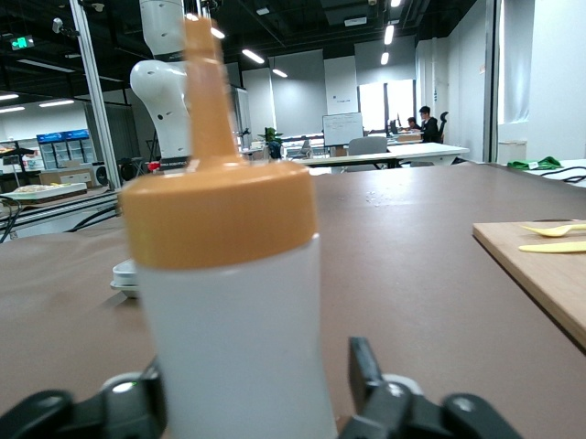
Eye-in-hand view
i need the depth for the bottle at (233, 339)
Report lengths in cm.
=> Roughly 8.5 cm.
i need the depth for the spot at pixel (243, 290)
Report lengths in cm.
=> Roughly 8.3 cm.
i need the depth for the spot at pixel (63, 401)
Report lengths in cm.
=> Roughly 10.4 cm.
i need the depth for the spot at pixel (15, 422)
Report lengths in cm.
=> Roughly 9.5 cm.
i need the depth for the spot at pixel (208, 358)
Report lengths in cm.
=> Roughly 8.6 cm.
